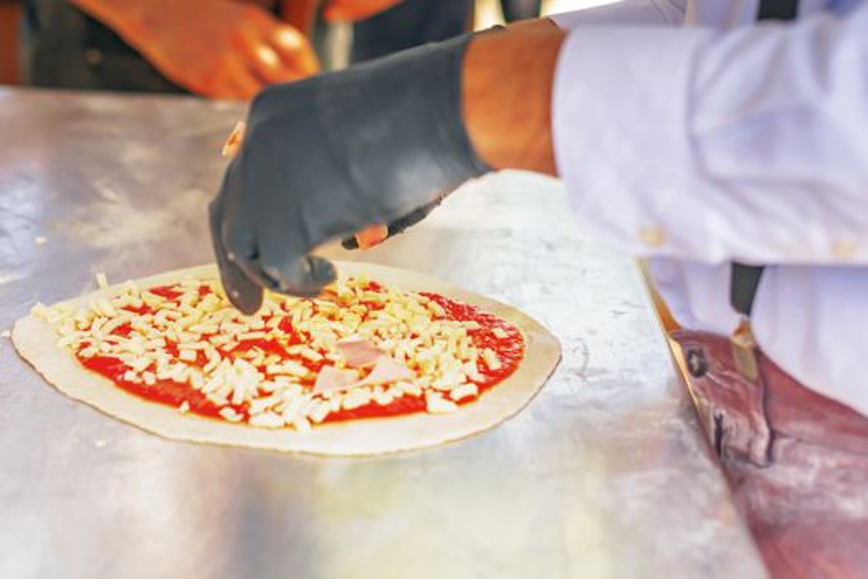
> Can you estimate how far the tomato sauce on dough located at <404, 404> is from the shirt cuff located at <627, 133>? Round it.
Straight-line distance, the shirt cuff located at <627, 133> to the tomato sauce on dough located at <404, 404>: 24 centimetres.
> Can you tell me whether the shirt cuff located at <627, 133> or the pizza dough located at <319, 437> is closer to the camera?
The shirt cuff located at <627, 133> and the pizza dough located at <319, 437> differ in depth, and the closer of them is the shirt cuff.
> Does the spot at <121, 239> appear deeper in the image than the black latex glove located at <339, 166>?
Yes
> From where this photo was taken, how far away is the tomato sauce on dough located at <404, 404>? Round it.
The z-distance from the camera to the tomato sauce on dough located at <404, 404> is 90 centimetres.
